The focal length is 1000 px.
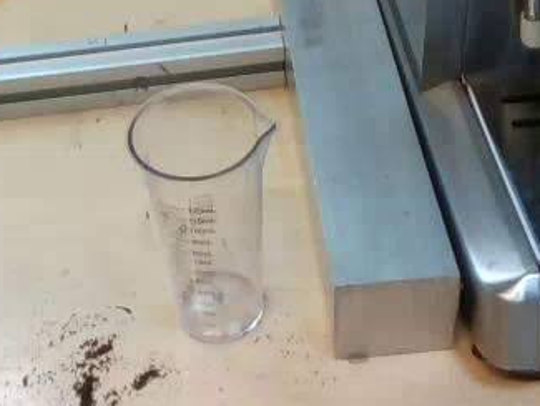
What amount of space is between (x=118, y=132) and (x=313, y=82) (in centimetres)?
12.2

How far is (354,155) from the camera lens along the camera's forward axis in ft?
1.519

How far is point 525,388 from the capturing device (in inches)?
17.02

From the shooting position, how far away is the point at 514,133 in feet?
1.502

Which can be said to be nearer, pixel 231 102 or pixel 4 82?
pixel 231 102

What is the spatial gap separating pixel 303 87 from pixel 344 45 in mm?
38

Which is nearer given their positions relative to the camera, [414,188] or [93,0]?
[414,188]

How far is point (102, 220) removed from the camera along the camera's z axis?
511 mm

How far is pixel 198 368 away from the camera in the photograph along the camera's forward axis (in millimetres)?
446

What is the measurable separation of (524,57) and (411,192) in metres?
0.091

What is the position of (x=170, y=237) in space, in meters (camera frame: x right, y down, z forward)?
(-0.040, 0.014, 0.405)

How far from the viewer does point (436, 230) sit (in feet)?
1.408

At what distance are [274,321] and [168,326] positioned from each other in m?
0.049

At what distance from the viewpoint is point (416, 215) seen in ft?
1.429

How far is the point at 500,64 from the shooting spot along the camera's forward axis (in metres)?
0.481

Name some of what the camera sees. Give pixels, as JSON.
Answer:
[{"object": "clear measuring glass", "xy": [201, 212]}]

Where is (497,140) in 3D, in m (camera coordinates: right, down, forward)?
(0.101, -0.028, 0.456)

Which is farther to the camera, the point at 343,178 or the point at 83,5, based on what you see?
the point at 83,5
